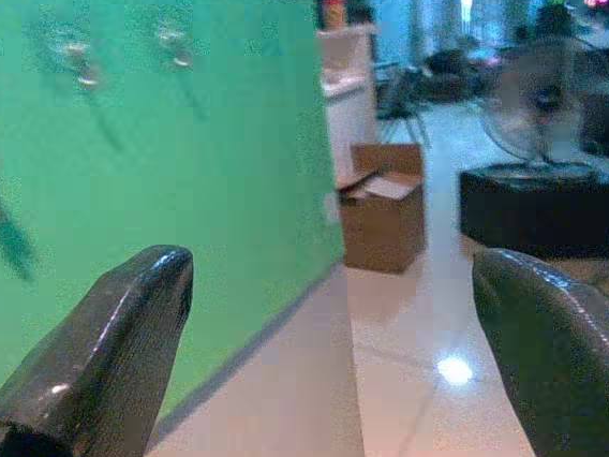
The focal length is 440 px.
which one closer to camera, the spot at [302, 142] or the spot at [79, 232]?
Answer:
the spot at [79, 232]
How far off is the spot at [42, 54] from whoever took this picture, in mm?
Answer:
264 millimetres
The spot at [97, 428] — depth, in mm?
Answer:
61 millimetres
